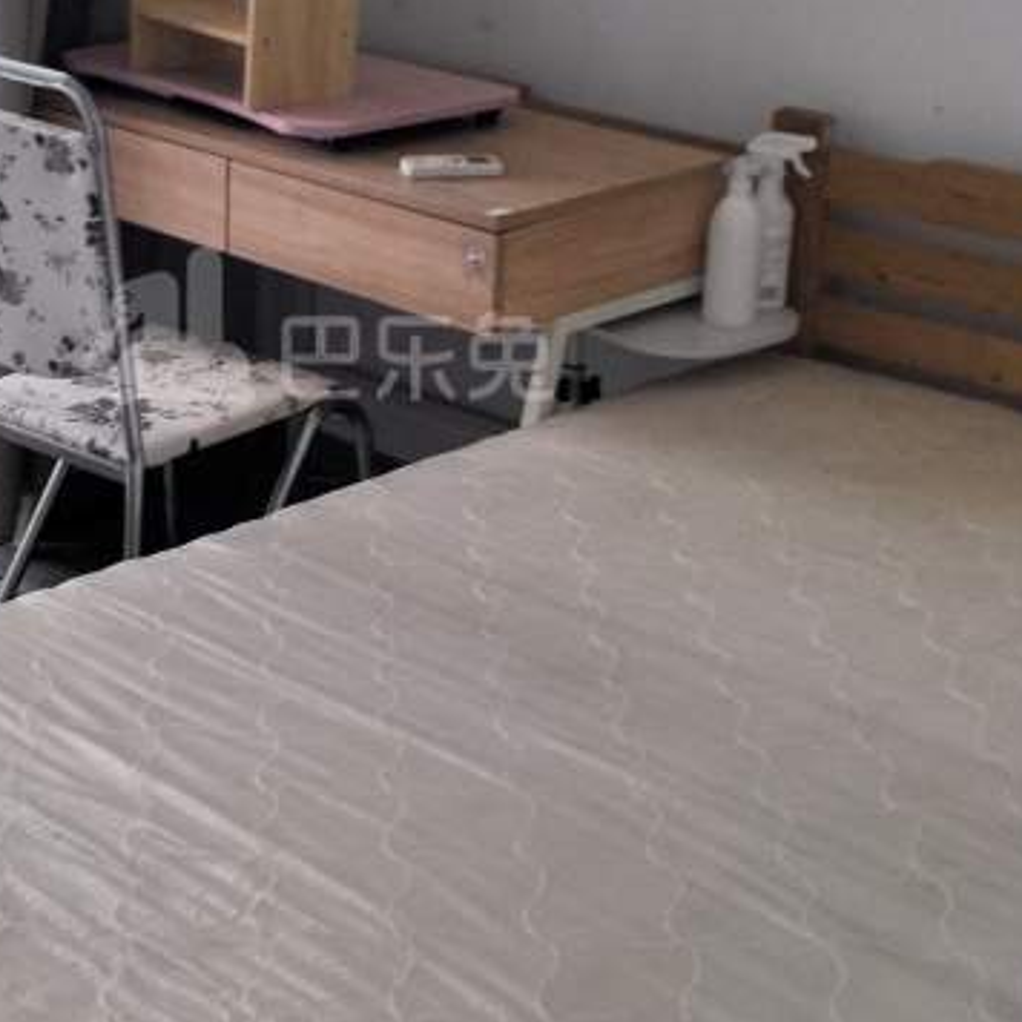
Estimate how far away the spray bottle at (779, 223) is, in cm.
327.6
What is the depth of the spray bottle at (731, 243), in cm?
319.4
